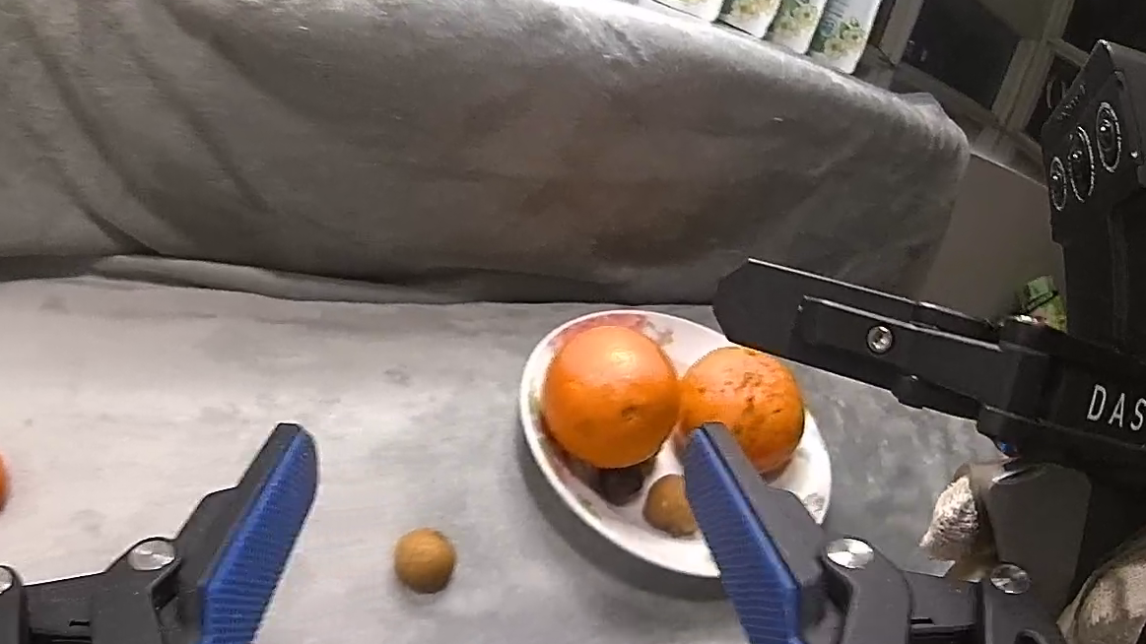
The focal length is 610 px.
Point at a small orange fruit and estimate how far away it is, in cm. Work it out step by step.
Pixel: (608, 401)
Opposite edges: (580, 458), (642, 334)
Apparent span = sqrt((642 - 580)**2 + (458 - 334)**2) = 139 px
Physical span ~ 6.1 cm
Depth = focal length * physical span / apparent span = 610 * 6.1 / 139 = 26.8 cm
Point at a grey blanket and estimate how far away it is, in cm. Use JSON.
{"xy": [427, 116], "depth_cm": 30.4}
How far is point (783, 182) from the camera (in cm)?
40.2
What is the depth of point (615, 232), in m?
0.380
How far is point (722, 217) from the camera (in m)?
0.403
